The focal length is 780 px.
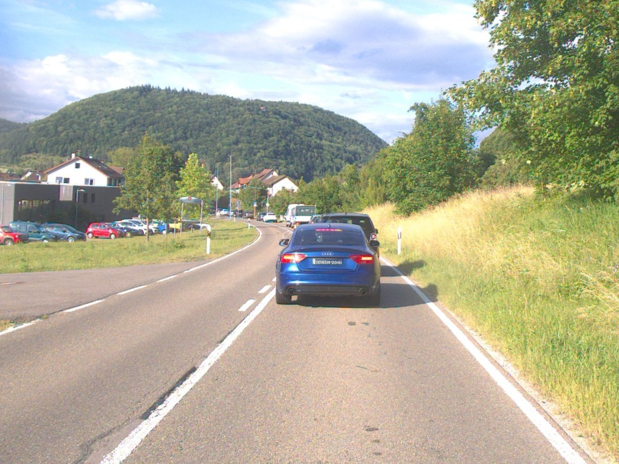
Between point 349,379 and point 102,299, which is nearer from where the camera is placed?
point 349,379

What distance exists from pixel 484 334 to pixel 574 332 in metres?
1.61

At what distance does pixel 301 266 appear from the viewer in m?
12.7

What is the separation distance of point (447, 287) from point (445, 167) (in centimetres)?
3636

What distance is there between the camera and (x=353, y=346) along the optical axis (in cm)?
929

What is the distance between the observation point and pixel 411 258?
83.0 ft

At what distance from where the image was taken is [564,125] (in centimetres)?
2065

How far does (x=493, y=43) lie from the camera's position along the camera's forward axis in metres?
20.0

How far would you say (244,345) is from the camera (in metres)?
9.26

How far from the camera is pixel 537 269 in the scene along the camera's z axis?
46.0ft

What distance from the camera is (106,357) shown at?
27.6 feet

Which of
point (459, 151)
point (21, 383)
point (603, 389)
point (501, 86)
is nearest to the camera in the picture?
point (603, 389)

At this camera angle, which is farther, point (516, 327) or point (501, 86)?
point (501, 86)

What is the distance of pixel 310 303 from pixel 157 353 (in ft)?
15.3

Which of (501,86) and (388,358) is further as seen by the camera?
(501,86)

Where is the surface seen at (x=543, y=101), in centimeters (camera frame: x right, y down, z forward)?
(544, -289, 1767)

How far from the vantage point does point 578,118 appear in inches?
740

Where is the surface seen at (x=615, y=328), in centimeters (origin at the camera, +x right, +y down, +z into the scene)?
(348, 105, 864)

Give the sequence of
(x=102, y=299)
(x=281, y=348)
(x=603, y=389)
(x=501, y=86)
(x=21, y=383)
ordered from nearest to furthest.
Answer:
1. (x=603, y=389)
2. (x=21, y=383)
3. (x=281, y=348)
4. (x=102, y=299)
5. (x=501, y=86)

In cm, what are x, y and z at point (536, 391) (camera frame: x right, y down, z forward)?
(205, 137, 692)

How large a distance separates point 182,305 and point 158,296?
1.87 meters

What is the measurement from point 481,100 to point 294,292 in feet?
35.9

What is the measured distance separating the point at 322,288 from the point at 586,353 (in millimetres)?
5372
